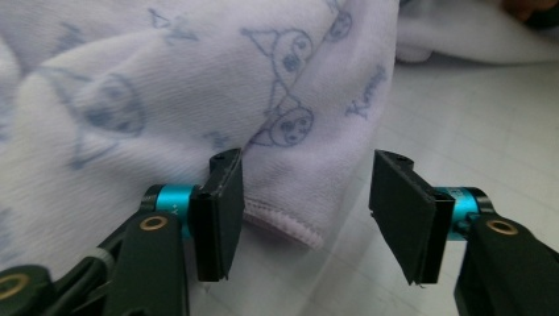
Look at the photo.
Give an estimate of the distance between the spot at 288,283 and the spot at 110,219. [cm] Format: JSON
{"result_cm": 6.7}

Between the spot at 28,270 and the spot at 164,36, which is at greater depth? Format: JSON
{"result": "spot at 164,36"}

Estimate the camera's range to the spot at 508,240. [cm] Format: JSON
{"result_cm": 6.2}

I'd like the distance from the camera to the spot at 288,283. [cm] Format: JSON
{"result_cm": 11.1}

